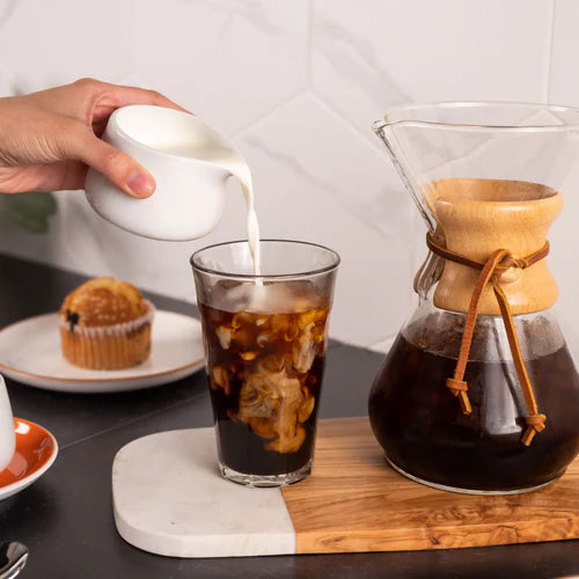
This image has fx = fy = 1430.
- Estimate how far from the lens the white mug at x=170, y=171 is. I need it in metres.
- About 0.810m
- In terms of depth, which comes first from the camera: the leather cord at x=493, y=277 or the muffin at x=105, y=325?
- The leather cord
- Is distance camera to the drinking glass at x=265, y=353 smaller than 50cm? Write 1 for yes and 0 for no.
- 0
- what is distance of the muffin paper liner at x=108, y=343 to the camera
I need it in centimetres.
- About 106.7cm
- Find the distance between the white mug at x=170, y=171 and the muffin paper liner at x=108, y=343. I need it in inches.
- About 11.3in
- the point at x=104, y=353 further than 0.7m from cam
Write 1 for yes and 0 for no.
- 1
